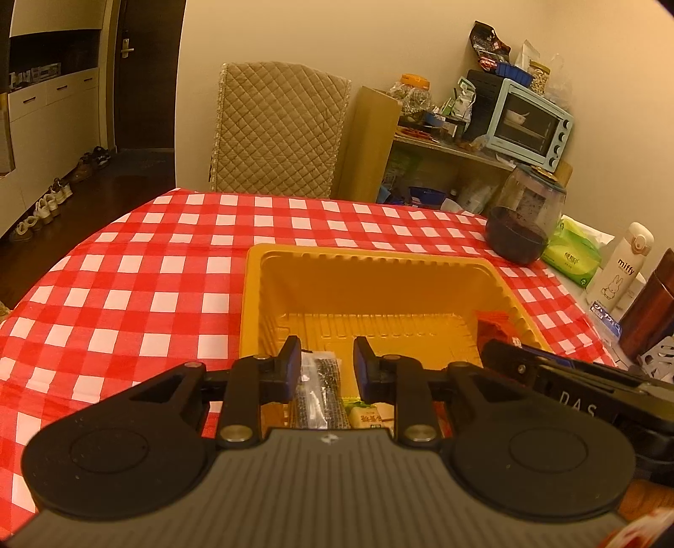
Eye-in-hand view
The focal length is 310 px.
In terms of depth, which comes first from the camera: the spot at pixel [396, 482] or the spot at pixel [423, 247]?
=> the spot at pixel [396, 482]
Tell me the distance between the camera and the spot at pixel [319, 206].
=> ~515 mm
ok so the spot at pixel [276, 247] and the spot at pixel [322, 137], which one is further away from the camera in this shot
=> the spot at pixel [322, 137]
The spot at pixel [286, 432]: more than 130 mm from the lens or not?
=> no
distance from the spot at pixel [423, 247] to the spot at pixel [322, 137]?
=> ~714 mm
